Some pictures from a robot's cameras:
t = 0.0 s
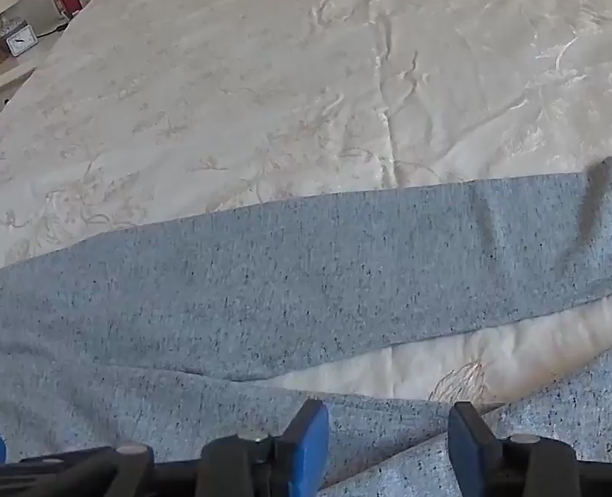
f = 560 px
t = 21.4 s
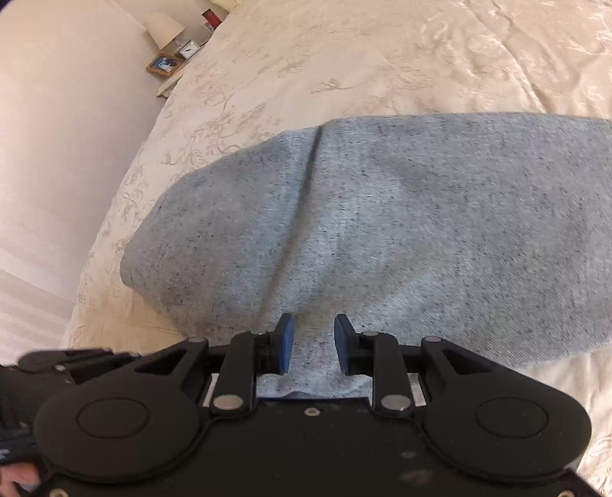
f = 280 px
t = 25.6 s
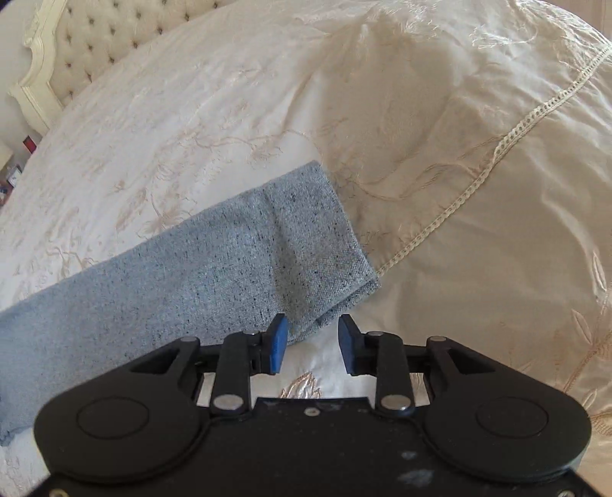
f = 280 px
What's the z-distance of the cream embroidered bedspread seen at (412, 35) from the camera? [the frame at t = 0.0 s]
Close to 80.2 centimetres.
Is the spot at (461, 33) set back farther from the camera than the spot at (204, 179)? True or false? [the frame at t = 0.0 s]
true
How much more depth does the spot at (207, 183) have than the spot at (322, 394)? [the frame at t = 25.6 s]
It's 13.4 centimetres farther away.
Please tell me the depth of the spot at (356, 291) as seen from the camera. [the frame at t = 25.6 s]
18.4 centimetres or so.
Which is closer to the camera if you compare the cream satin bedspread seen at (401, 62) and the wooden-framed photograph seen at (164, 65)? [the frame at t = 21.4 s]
The cream satin bedspread is closer.
